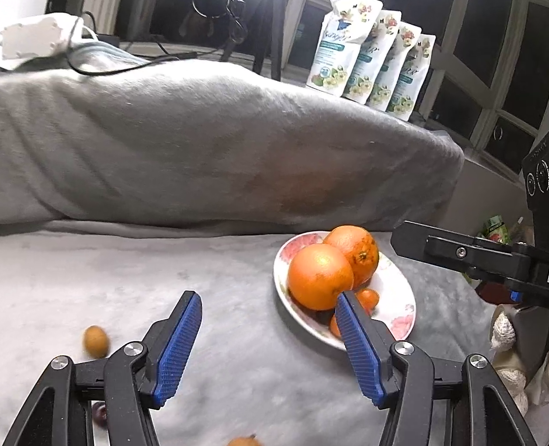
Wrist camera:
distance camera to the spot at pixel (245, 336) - 23.7 cm
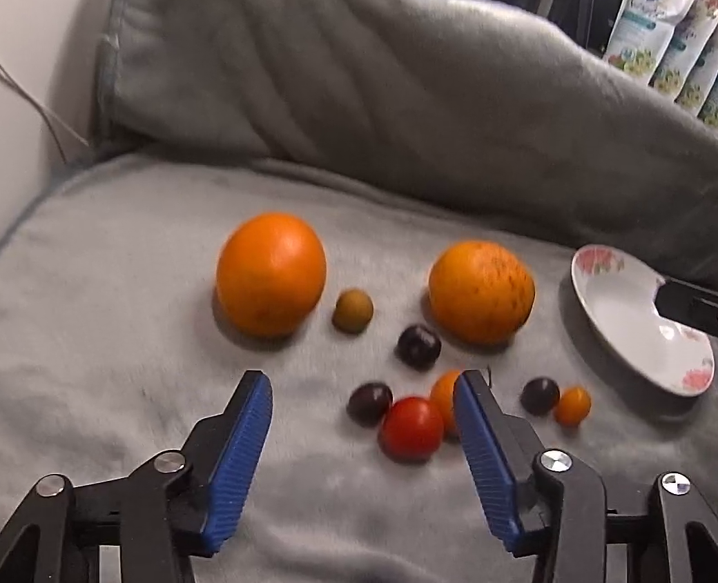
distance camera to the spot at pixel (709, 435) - 25.9 cm
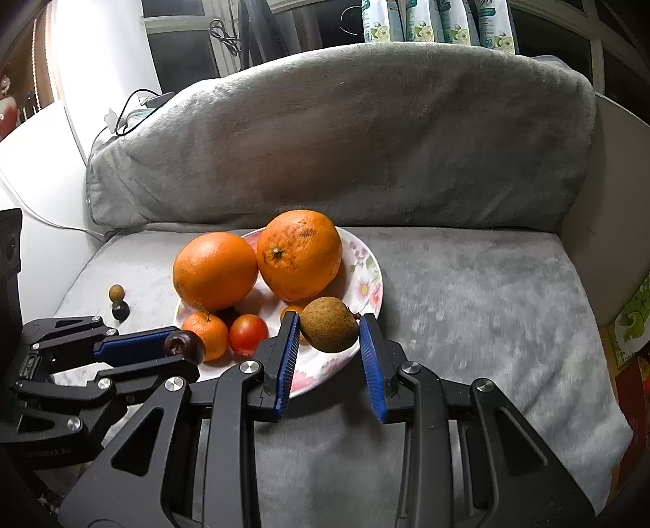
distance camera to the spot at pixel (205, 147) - 23.9 cm
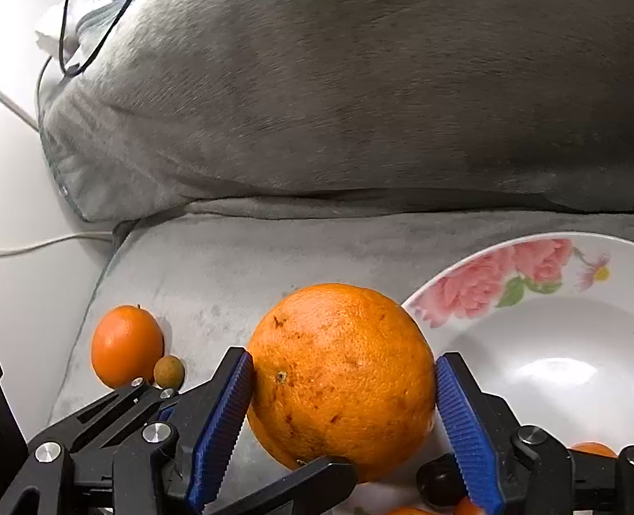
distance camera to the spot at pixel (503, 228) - 19.0 cm
